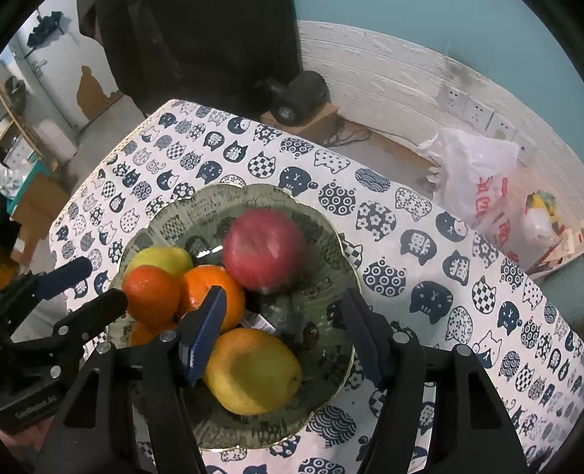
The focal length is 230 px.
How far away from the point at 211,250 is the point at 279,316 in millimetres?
108

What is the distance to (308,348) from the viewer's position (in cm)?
18.5

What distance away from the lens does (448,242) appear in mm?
192

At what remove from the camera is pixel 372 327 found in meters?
0.081

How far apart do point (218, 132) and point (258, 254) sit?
24.5 cm

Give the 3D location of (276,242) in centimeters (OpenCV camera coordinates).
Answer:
(-1.2, 0.4, 16.9)

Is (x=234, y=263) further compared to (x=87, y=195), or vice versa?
(x=87, y=195)

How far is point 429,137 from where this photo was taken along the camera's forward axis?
0.601 m

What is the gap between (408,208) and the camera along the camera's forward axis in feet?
0.714

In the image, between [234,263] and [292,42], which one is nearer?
[234,263]

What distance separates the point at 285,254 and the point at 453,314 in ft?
0.527

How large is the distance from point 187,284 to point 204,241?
0.318 ft

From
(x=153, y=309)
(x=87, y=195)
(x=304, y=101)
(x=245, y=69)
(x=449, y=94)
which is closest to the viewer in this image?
(x=153, y=309)

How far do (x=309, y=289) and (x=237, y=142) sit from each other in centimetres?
22.4

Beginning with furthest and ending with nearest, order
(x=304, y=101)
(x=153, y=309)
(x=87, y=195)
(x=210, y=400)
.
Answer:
1. (x=304, y=101)
2. (x=87, y=195)
3. (x=210, y=400)
4. (x=153, y=309)

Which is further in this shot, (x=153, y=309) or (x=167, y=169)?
(x=167, y=169)

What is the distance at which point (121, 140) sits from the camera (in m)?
1.098

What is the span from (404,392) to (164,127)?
1.592 feet

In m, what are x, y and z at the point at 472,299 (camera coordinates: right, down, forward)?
(0.178, 0.061, 0.169)

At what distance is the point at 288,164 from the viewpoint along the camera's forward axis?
0.870 ft

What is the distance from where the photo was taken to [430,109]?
524mm

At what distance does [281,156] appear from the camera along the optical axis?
27.0cm

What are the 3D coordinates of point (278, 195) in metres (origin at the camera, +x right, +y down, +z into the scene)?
(-0.013, -0.039, 0.218)
